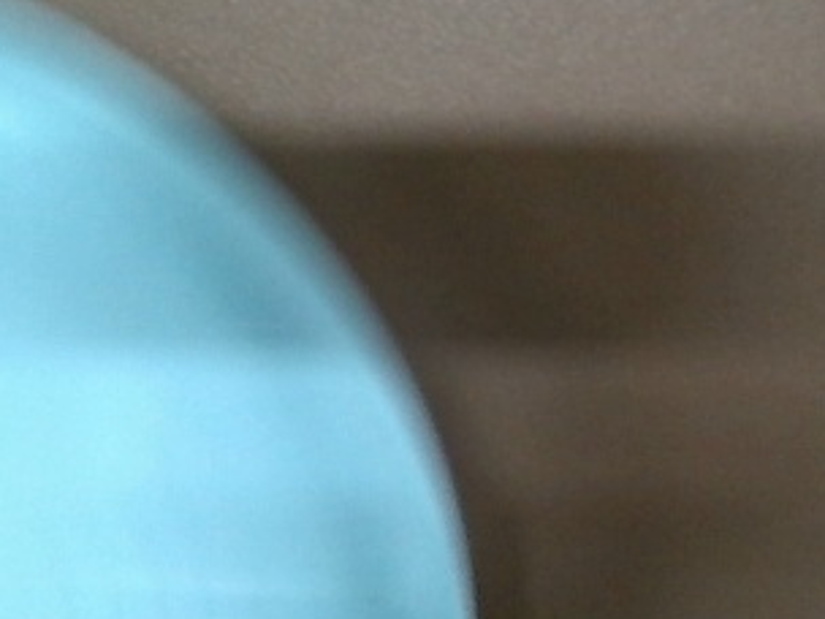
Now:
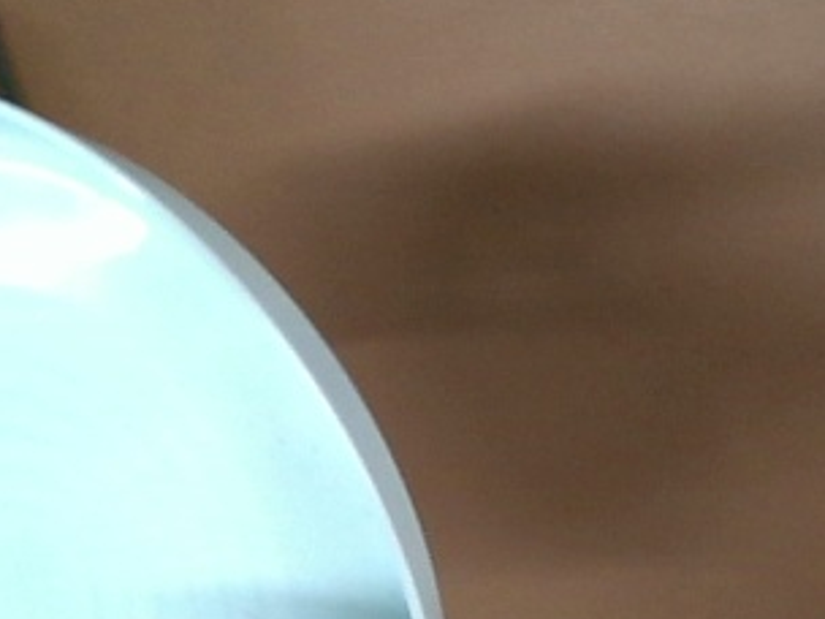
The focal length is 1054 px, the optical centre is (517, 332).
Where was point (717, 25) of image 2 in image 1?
out of view
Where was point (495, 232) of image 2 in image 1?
out of view
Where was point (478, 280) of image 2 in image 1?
out of view
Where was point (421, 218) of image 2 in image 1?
out of view
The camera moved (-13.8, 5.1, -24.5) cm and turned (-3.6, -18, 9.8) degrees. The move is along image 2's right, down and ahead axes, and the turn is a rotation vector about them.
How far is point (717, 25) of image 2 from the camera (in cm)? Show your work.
Same point in image 1: out of view, so can't triangulate
Depth ≈ 39.5 cm
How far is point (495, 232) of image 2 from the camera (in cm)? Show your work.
Same point in image 1: out of view, so can't triangulate
Depth ≈ 44.3 cm
